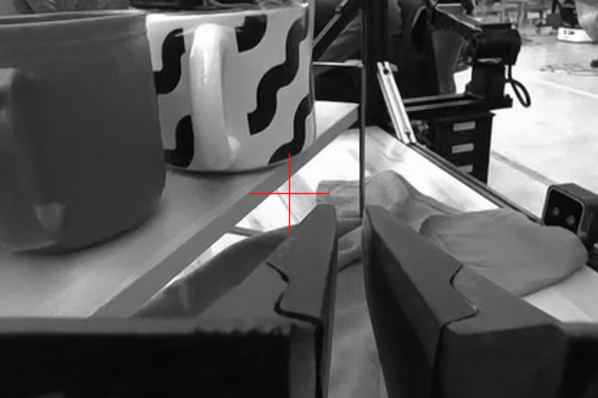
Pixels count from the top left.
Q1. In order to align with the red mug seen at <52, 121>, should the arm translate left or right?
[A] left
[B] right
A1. A

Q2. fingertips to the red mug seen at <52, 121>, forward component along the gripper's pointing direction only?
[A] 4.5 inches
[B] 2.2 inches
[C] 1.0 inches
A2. B

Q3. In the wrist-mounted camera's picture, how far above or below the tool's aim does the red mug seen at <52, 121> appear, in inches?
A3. up 0.4 inches

